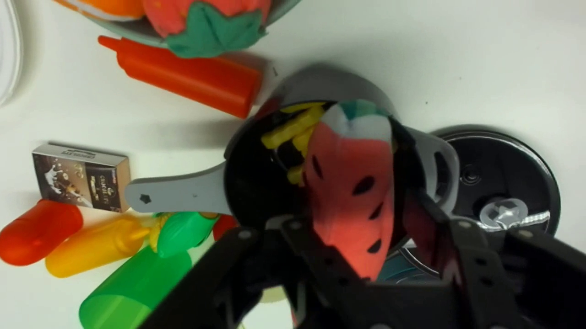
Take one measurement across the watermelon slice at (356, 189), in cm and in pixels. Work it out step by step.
Real span ≈ 4.0 cm
Edge pixels: (307, 191), (393, 189)
Span in pixels = √((393 - 307)² + (191 - 189)²) = 86 px
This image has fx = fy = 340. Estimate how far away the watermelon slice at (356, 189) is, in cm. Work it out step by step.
Depth = focal length × real span / span in pixels = 340 × 4.0 / 86 = 15.8 cm
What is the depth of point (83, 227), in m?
0.34
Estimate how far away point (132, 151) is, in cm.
29.1
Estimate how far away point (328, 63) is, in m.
0.24
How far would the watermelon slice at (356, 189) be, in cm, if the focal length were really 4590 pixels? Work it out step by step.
Depth = focal length × real span / span in pixels = 4590 × 4.0 / 86 = 213.5 cm
